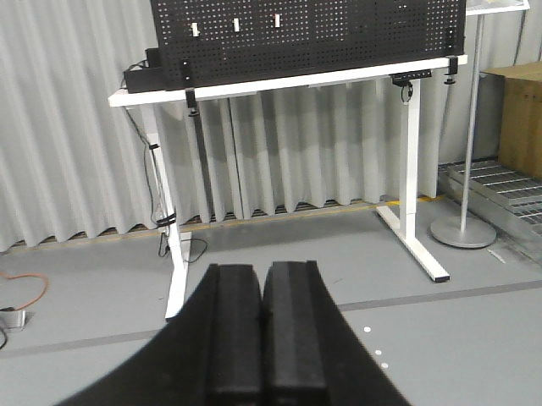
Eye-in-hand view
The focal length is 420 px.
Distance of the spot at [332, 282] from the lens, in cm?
167.4 centimetres

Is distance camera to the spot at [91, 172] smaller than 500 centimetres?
yes

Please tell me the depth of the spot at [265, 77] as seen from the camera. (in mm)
1340 millimetres

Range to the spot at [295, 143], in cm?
215.1 centimetres

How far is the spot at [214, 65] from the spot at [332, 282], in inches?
37.6 inches

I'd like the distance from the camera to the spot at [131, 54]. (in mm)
1959 millimetres

